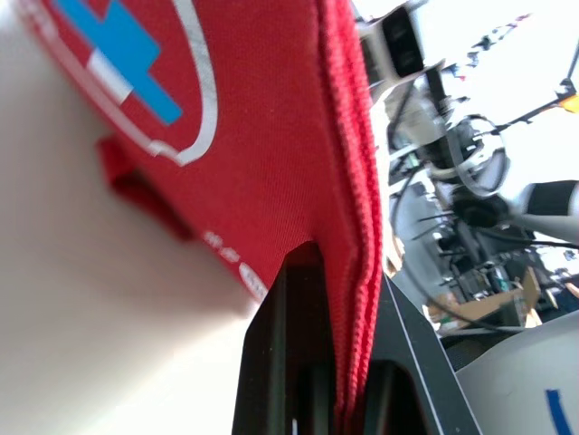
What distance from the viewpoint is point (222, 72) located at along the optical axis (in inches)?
3.05

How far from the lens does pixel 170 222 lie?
179 mm

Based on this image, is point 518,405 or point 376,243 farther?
point 518,405

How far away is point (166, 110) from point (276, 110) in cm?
5.5

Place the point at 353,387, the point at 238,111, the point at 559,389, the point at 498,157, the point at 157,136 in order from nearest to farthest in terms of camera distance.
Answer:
the point at 353,387 < the point at 238,111 < the point at 157,136 < the point at 559,389 < the point at 498,157

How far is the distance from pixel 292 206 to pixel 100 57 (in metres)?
0.090

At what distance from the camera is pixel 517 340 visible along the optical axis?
33.3 centimetres

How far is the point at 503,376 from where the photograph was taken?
311 millimetres

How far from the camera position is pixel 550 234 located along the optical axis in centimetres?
36.8

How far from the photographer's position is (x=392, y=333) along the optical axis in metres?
0.061

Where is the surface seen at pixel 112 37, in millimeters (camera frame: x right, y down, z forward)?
(-53, -54, 105)

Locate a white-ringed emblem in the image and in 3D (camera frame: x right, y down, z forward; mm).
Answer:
(136, 72), at (-47, -44, 107)

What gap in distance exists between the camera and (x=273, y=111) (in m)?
0.070

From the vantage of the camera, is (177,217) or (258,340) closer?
(258,340)

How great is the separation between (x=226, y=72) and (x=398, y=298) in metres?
0.058

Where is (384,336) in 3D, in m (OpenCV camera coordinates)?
(0.016, 0.020, 0.060)

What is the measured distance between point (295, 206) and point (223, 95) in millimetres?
31

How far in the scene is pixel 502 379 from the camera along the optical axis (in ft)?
1.019
